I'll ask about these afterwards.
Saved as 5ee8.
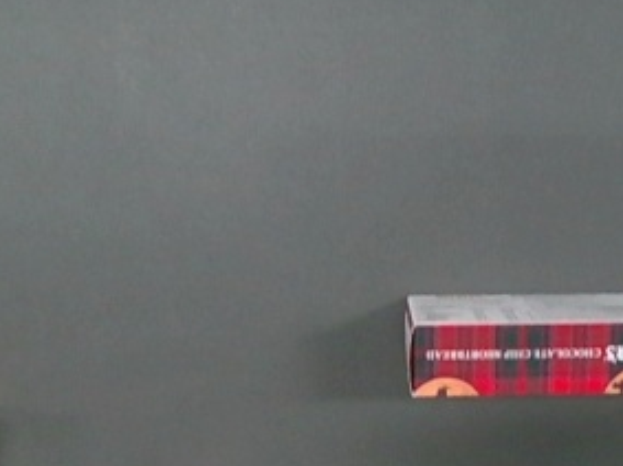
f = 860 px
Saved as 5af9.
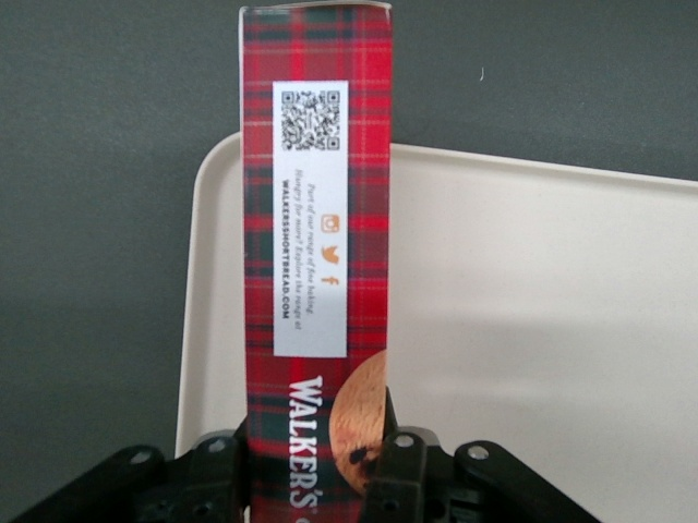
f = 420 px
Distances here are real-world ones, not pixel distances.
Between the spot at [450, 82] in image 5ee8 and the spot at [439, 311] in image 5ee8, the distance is fourteen centimetres.
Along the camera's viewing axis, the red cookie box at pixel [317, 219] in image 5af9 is eleven centimetres out.
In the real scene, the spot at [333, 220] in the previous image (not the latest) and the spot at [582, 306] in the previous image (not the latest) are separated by sixteen centimetres, point to point.
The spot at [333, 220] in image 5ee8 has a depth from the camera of fifty-three centimetres.
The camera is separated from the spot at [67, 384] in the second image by twenty-three centimetres.
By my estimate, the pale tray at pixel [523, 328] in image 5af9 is twenty-four centimetres from the camera.
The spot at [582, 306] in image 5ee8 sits forty-eight centimetres from the camera.
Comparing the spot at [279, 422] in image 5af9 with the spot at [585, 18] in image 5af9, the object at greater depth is the spot at [585, 18] in image 5af9.
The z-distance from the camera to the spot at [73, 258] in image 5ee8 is fifty-four centimetres.
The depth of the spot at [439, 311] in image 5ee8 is forty-eight centimetres.
